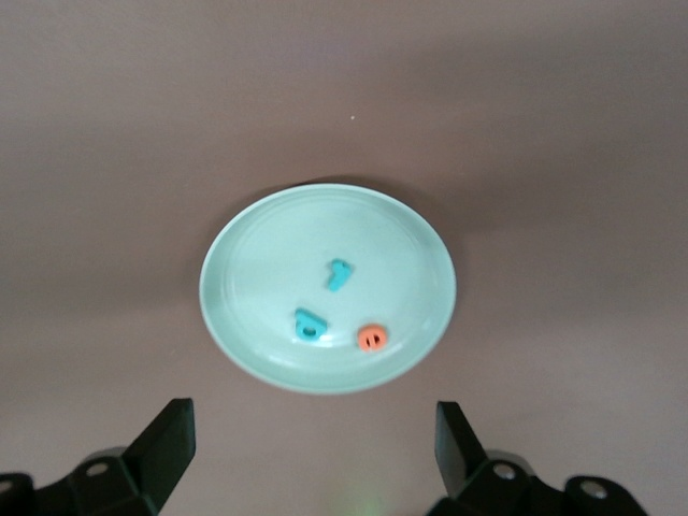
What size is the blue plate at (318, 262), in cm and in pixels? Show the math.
True span ≈ 19.6 cm
Opposite edges: (200, 288), (455, 288)
Apparent span = 455 - 200 = 255 px
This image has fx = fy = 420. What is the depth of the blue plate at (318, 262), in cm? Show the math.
Depth = focal length * true span / apparent span = 420 * 19.6 / 255 = 32.3 cm
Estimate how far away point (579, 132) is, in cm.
29.1
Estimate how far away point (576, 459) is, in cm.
48.3
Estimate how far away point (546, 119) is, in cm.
28.6
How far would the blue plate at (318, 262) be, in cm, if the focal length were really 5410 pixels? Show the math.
Depth = focal length * true span / apparent span = 5410 * 19.6 / 255 = 415.8 cm
